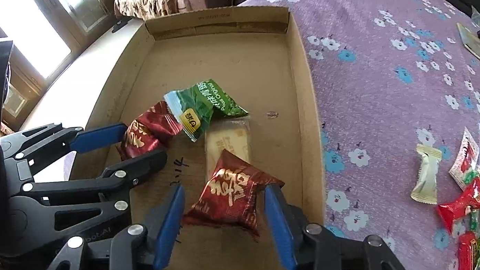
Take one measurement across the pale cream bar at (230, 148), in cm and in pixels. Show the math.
Physical size ≈ 3.7 cm
Endpoints: (205, 150), (250, 147)
Apparent size = √((250 − 205)² + (150 − 147)²) = 45 px
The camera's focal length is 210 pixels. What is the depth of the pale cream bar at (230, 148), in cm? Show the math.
Distance from the camera = focal length × physical size ÷ apparent size = 210 × 3.7 ÷ 45 = 17.3 cm
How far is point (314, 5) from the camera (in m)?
0.28
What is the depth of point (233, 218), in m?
0.12
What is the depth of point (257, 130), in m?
0.19
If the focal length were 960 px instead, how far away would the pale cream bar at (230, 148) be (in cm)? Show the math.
Distance from the camera = focal length × physical size ÷ apparent size = 960 × 3.7 ÷ 45 = 78.9 cm
